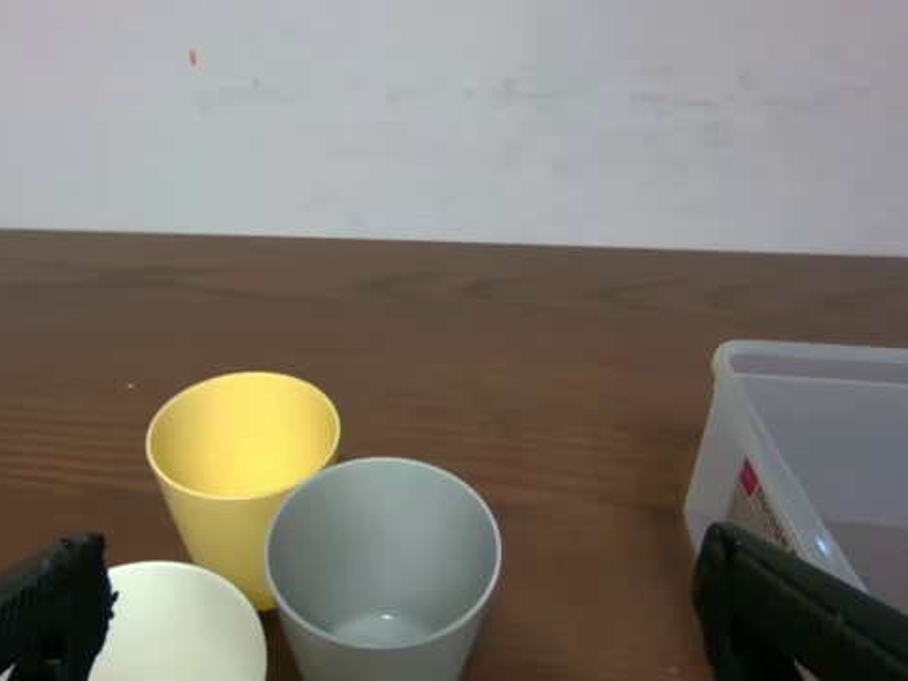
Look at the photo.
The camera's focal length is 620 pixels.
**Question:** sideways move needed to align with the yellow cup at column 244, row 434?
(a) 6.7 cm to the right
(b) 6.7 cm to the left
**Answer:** (b)

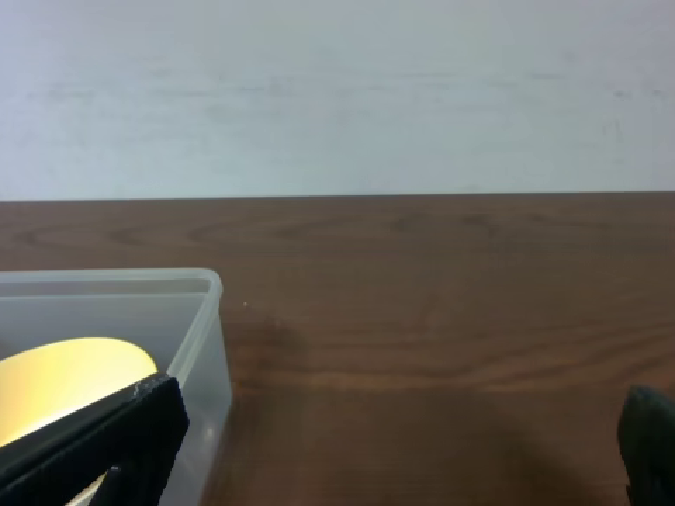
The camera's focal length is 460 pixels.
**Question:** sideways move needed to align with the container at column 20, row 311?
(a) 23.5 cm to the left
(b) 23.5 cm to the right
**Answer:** (a)

